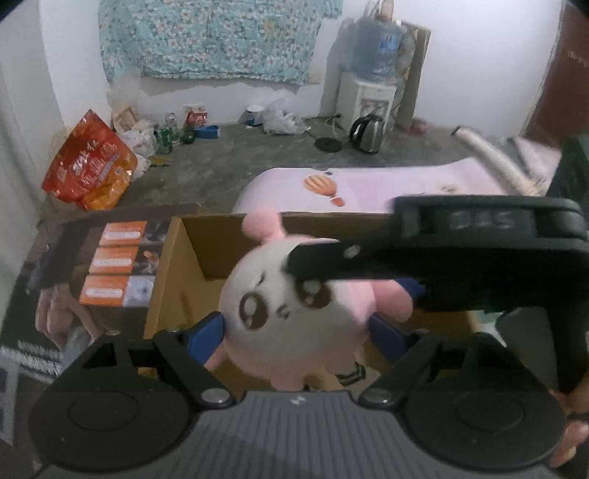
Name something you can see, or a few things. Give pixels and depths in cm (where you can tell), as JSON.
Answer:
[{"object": "orange snack bag", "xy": [87, 166], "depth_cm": 91.5}, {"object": "kettle", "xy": [369, 133], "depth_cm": 138.0}, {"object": "open cardboard box", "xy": [206, 250], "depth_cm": 31.7}, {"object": "water dispenser", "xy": [375, 74]}]

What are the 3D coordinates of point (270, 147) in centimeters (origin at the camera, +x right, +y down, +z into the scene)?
(-14.8, -56.6, 141.8)

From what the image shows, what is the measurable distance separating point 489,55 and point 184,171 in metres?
2.331

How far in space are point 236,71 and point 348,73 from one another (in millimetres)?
659

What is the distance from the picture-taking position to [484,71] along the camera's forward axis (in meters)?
1.432

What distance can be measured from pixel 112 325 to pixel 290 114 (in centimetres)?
154.9

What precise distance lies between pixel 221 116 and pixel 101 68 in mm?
846

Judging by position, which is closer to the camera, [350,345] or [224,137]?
[350,345]

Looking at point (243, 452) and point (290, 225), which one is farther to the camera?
point (290, 225)

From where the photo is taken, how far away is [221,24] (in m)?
1.053

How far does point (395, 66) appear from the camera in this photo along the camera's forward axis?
128.5cm

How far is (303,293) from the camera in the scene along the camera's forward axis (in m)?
0.132

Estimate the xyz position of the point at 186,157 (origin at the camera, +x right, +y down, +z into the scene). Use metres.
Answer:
(-0.591, -0.501, 1.325)

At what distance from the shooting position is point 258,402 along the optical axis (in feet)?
0.193

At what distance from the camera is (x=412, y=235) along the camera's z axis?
8.4cm

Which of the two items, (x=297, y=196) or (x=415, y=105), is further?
(x=415, y=105)

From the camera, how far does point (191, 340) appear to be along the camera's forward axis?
102mm

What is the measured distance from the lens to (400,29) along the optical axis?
1070mm
